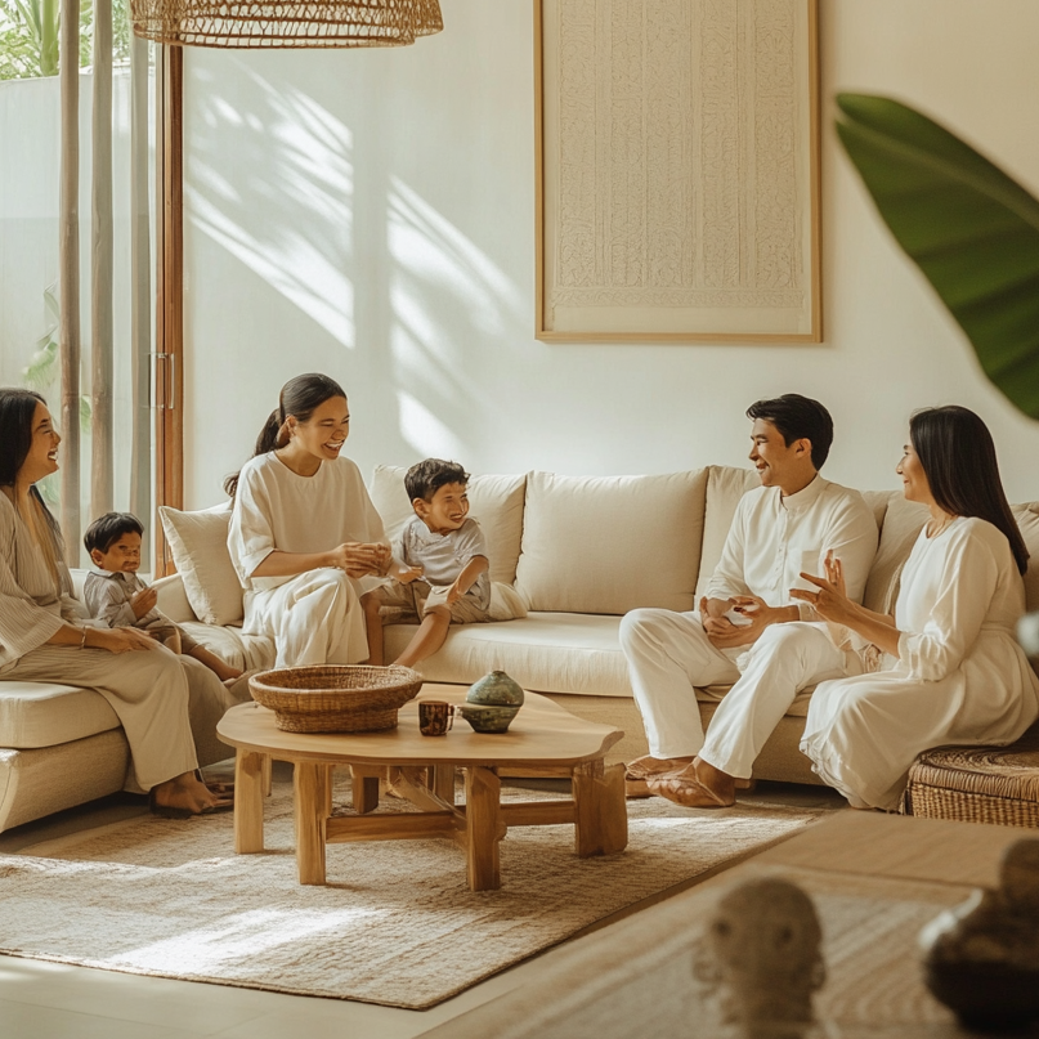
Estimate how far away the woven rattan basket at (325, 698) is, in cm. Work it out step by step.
Edges: (249, 689), (419, 689)
True size: about 38.9 cm
Size in pixels = 419 - 249 = 170 px
Focal length: about 1760 px
Depth = focal length * true size / size in pixels = 1760 * 38.9 / 170 = 402.7 cm
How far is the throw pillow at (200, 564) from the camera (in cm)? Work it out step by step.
Edges: (195, 510), (209, 624)
True size: about 35.7 cm
Size in pixels = sqrt((209 - 195)^2 + (624 - 510)^2) = 115 px
Depth = focal length * true size / size in pixels = 1760 * 35.7 / 115 = 546.4 cm
